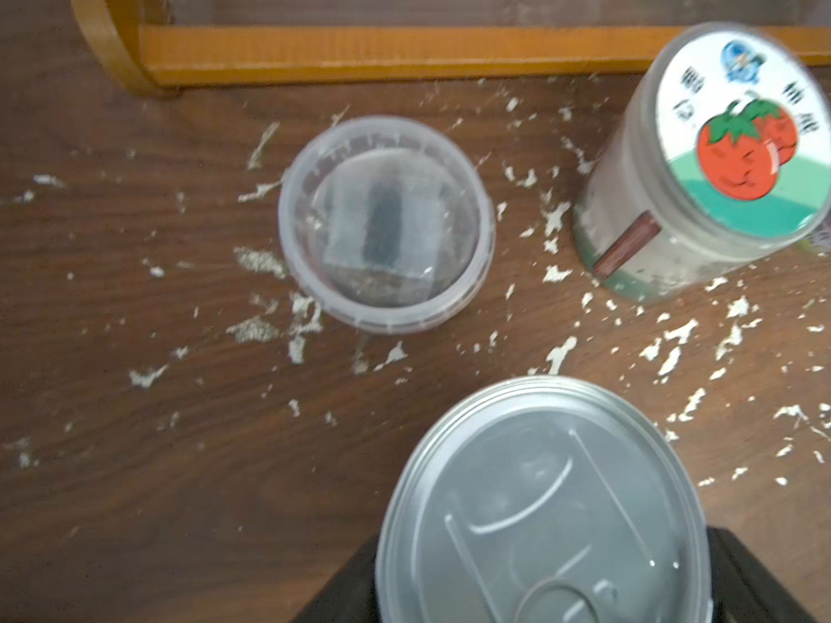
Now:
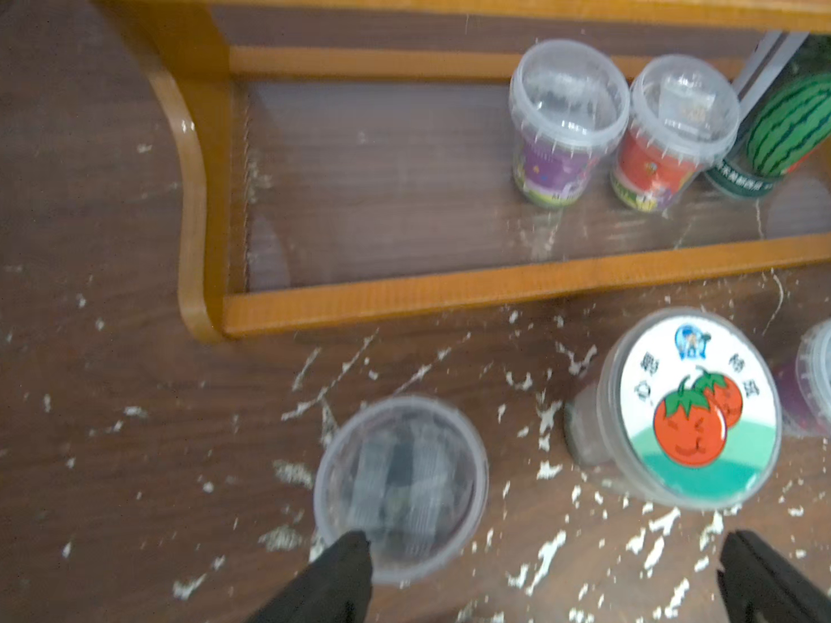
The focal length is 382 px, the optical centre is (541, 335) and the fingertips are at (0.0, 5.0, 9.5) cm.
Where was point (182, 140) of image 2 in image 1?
out of view
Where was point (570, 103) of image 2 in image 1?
out of view
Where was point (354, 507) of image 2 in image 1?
[331, 246]
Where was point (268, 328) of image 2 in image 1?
[205, 71]
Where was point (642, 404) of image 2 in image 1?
[683, 125]
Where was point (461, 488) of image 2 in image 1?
[462, 236]
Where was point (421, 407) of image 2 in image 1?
[408, 137]
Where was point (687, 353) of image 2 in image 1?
[736, 75]
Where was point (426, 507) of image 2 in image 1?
[421, 247]
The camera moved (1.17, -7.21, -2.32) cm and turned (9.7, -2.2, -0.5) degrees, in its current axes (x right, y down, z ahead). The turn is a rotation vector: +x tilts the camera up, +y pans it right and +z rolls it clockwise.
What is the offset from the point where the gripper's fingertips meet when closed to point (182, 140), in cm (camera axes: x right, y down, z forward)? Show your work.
Same point in image 1: out of view, so can't triangulate
Depth ≈ 19.5 cm
Right of the camera ≈ -18.4 cm
Down from the camera ≈ -9.4 cm
Offset = (right, down, depth) − fingertips = (-18.4, -9.4, 19.5) − (0.0, 5.0, 9.5) = (-18.4, -14.4, 10.0) cm
Between the fingers? no
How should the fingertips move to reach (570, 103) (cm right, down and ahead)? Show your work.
Same point in image 1: out of view, so can't triangulate
Depth ≈ 21.5 cm
Right of the camera ≈ 1.6 cm
Down from the camera ≈ -12.2 cm
Offset = (right, down, depth) − fingertips = (1.6, -12.2, 21.5) − (0.0, 5.0, 9.5) = (1.6, -17.2, 12.0) cm
Between the fingers? no
